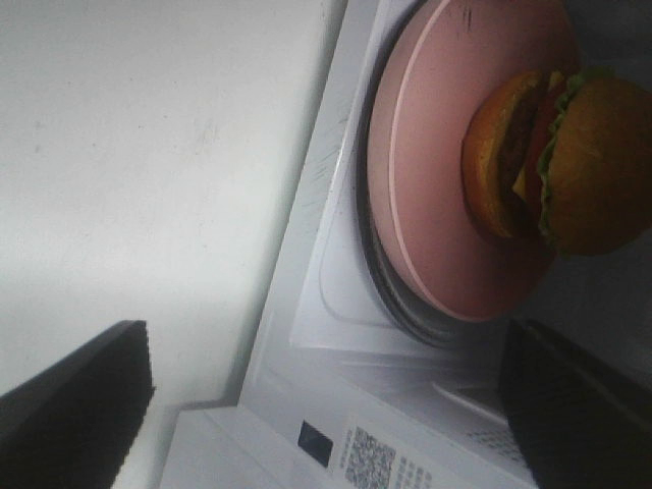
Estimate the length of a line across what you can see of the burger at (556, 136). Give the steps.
Physical span ~ 10.6 cm
Endpoints: (556, 72), (556, 251)
Apparent span = 251 - 72 = 179 px
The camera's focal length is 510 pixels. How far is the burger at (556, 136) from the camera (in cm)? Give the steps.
Depth = focal length * physical span / apparent span = 510 * 10.6 / 179 = 30.2 cm
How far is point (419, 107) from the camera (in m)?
0.293
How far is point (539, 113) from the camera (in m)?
0.296
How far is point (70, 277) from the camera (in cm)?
23.7
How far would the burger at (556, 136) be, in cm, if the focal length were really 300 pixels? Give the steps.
Depth = focal length * physical span / apparent span = 300 * 10.6 / 179 = 17.8 cm
